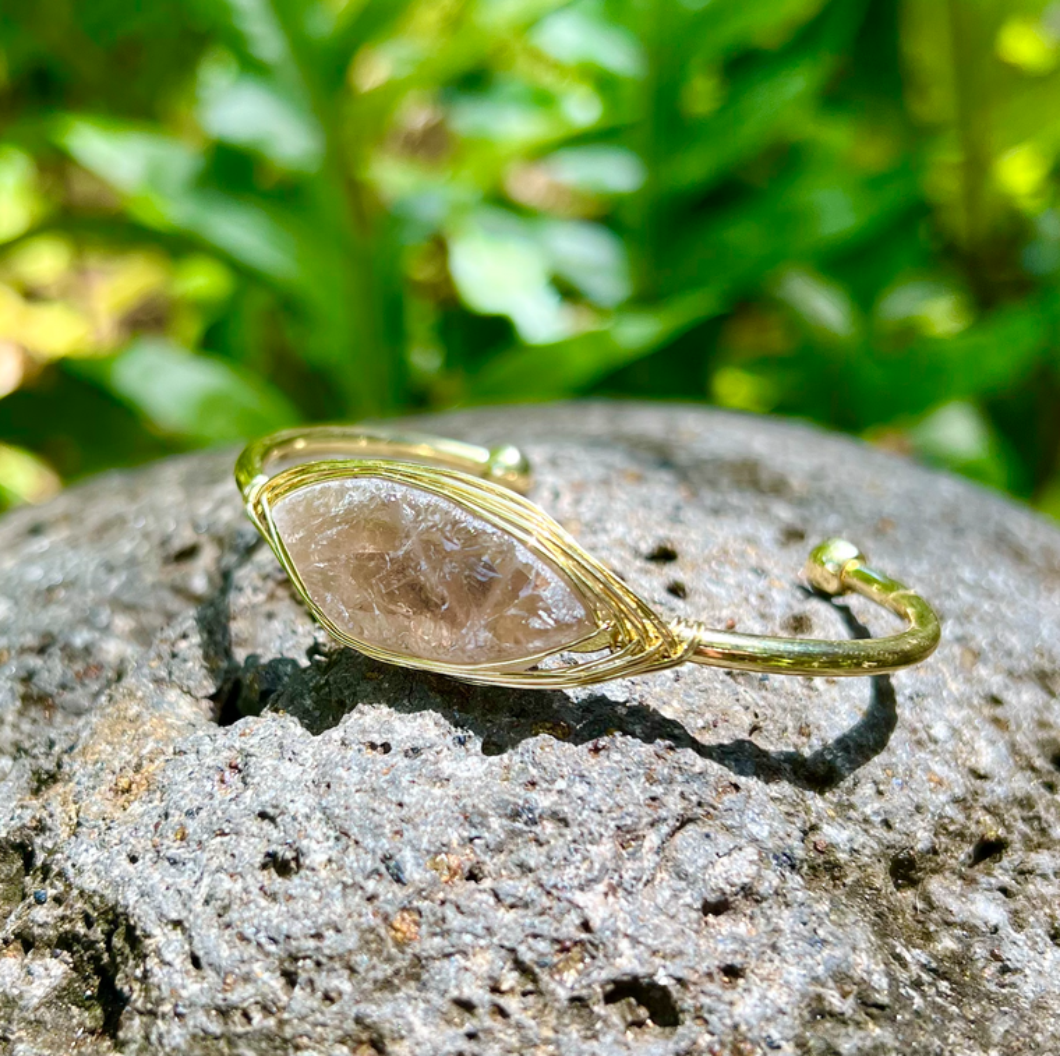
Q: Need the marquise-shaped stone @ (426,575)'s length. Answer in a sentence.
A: I make the marquise-shaped stone @ (426,575) about 29 millimetres.
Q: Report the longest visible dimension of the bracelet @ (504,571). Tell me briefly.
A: around 61 millimetres
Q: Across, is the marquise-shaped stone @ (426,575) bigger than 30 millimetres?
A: No
